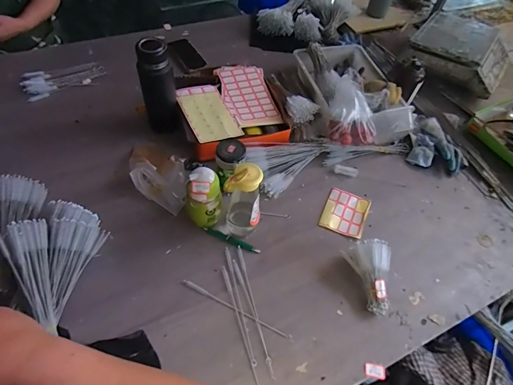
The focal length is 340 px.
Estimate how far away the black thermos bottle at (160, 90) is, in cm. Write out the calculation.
Edge pixels: (148, 37), (167, 132)
True size parallel to the image plane ≈ 23.4 cm
Size in pixels = √((167 − 148)² + (132 − 37)²) = 97 px
Distance from the camera = focal length × true size ÷ size in pixels = 340 × 23.4 ÷ 97 = 82.0 cm
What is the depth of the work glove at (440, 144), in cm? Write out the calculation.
Edge pixels: (410, 150), (468, 165)
True size parallel to the image plane ≈ 16.3 cm
Size in pixels = √((468 − 410)² + (165 − 150)²) = 60 px
Distance from the camera = focal length × true size ÷ size in pixels = 340 × 16.3 ÷ 60 = 92.4 cm
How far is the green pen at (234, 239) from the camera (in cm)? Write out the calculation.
Edge pixels: (204, 228), (260, 252)
True size parallel to the image plane ≈ 13.3 cm
Size in pixels = √((260 − 204)² + (252 − 228)²) = 61 px
Distance from the camera = focal length × true size ÷ size in pixels = 340 × 13.3 ÷ 61 = 74.1 cm
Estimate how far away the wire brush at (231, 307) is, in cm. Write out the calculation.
Edge pixels: (182, 280), (286, 338)
True size parallel to the image plane ≈ 23.1 cm
Size in pixels = √((286 − 182)² + (338 − 280)²) = 119 px
Distance from the camera = focal length × true size ÷ size in pixels = 340 × 23.1 ÷ 119 = 66.0 cm
